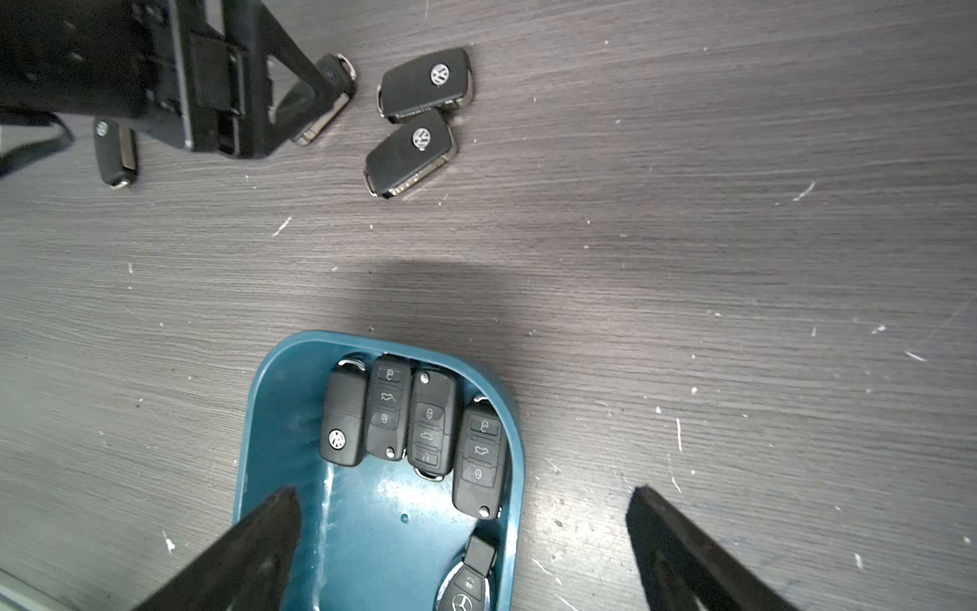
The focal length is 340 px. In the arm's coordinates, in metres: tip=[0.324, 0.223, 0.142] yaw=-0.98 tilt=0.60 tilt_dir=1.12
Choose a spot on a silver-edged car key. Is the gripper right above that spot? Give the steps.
Silver-edged car key: pixel (435, 404)
Where the gripper would land: (521, 435)
Gap right in the image ≈ -0.062 m
Gap up in the image ≈ 0.001 m
Image right, in the arm's axes = (cos(yaw), sin(yaw)) = (cos(-0.98), sin(-0.98)) = (0.557, -0.830)
Image up, in the arm's axes = (-sin(yaw), cos(yaw)) = (0.830, 0.557)
Move = gap right × image right + gap up × image up = -0.062 × (0.557, -0.830) + 0.001 × (0.830, 0.557) = (-0.034, 0.052) m
Goal = tip + move = (0.324, 0.223) + (-0.034, 0.052) = (0.290, 0.275) m
Distance to move = √((-0.034)² + 0.052²) = 0.062 m
Lined up (within 0.02 m)? 0.062 ≥ 0.02, so no
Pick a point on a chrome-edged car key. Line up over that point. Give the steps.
Chrome-edged car key: pixel (432, 81)
Where the gripper would land: (521, 435)
Gap right in the image ≈ -0.068 m
Gap up in the image ≈ 0.195 m
Image right, in the arm's axes = (cos(yaw), sin(yaw)) = (cos(-0.98), sin(-0.98)) = (0.557, -0.830)
Image up, in the arm's axes = (-sin(yaw), cos(yaw)) = (0.830, 0.557)
Move = gap right × image right + gap up × image up = -0.068 × (0.557, -0.830) + 0.195 × (0.830, 0.557) = (0.124, 0.165) m
Goal = tip + move = (0.324, 0.223) + (0.124, 0.165) = (0.448, 0.388) m
Distance to move = √(0.124² + 0.165²) = 0.206 m
Already lined up (within 0.02 m)? 0.206 ≥ 0.02, so no
